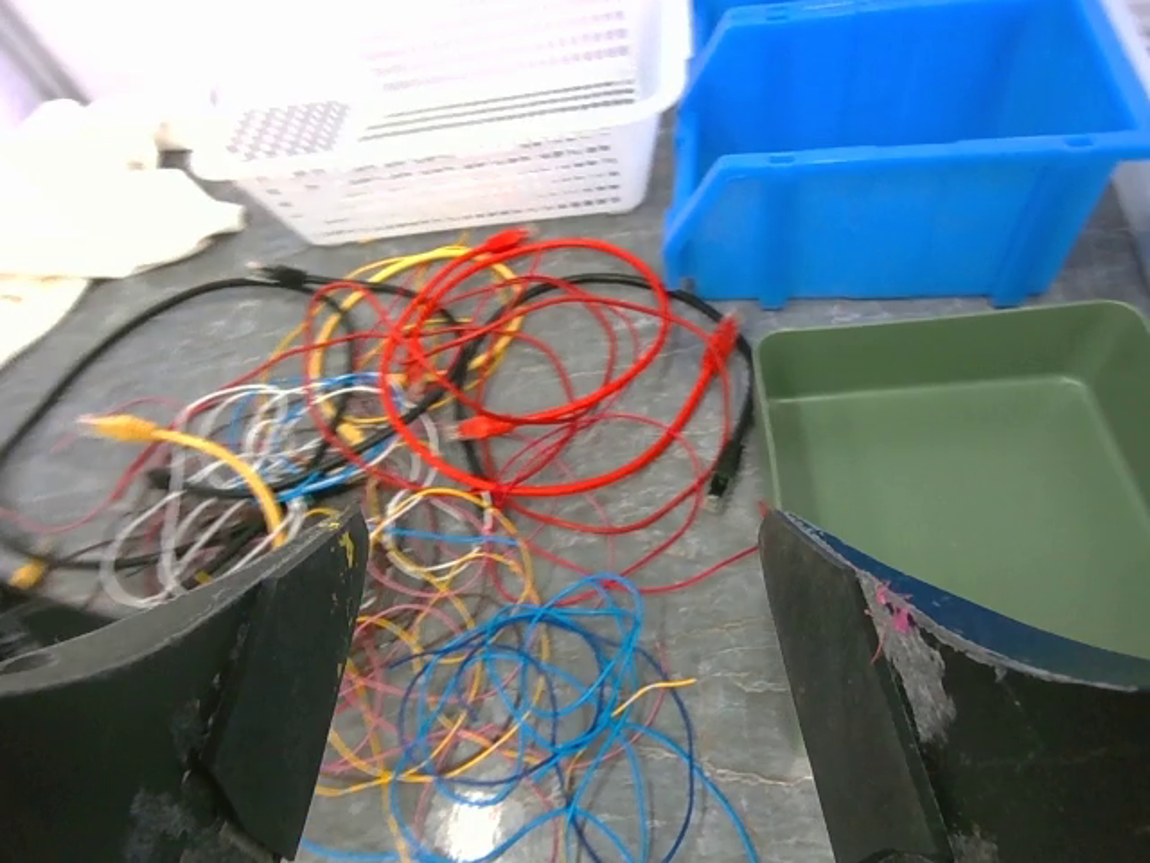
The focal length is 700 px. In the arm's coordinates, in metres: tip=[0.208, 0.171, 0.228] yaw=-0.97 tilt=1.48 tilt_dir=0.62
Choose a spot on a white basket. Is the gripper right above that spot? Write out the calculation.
White basket: at (441, 135)
Going straight down, the gripper lands at: (666, 741)
Offset right in the image ~ -0.101 m
Offset up in the image ~ 0.337 m
Image right, in the arm's axes = (cos(yaw), sin(yaw)) = (cos(-0.97), sin(-0.97)) = (0.565, -0.825)
Image up, in the arm's axes = (-sin(yaw), cos(yaw)) = (0.825, 0.565)
Move = offset right * image right + offset up * image up = -0.101 * (0.565, -0.825) + 0.337 * (0.825, 0.565) = (0.221, 0.274) m
New position = tip + move = (0.208, 0.171) + (0.221, 0.274) = (0.429, 0.445) m
Distance to move = sqrt(0.221**2 + 0.274**2) = 0.352 m
Lined up (within 0.02 m)? 0.352 >= 0.02, so no
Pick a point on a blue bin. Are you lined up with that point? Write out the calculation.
Blue bin: at (829, 196)
Going straight down, the gripper lands at: (666, 741)
Offset right in the image ~ 0.117 m
Offset up in the image ~ 0.247 m
Image right, in the arm's axes = (cos(yaw), sin(yaw)) = (cos(-0.97), sin(-0.97)) = (0.565, -0.825)
Image up, in the arm's axes = (-sin(yaw), cos(yaw)) = (0.825, 0.565)
Move = offset right * image right + offset up * image up = 0.117 * (0.565, -0.825) + 0.247 * (0.825, 0.565) = (0.270, 0.043) m
New position = tip + move = (0.208, 0.171) + (0.270, 0.043) = (0.478, 0.214) m
Distance to move = sqrt(0.270**2 + 0.043**2) = 0.273 m
Lined up (within 0.02 m)? 0.273 >= 0.02, so no
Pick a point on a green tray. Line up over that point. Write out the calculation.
Green tray: at (973, 448)
Going straight down, the gripper lands at: (666, 741)
Offset right in the image ~ 0.175 m
Offset up in the image ~ 0.136 m
Image right, in the arm's axes = (cos(yaw), sin(yaw)) = (cos(-0.97), sin(-0.97)) = (0.565, -0.825)
Image up, in the arm's axes = (-sin(yaw), cos(yaw)) = (0.825, 0.565)
Move = offset right * image right + offset up * image up = 0.175 * (0.565, -0.825) + 0.136 * (0.825, 0.565) = (0.211, -0.068) m
New position = tip + move = (0.208, 0.171) + (0.211, -0.068) = (0.419, 0.103) m
Distance to move = sqrt(0.211**2 + (-0.068)**2) = 0.222 m
Lined up before the move (within 0.02 m)? 0.222 >= 0.02, so no
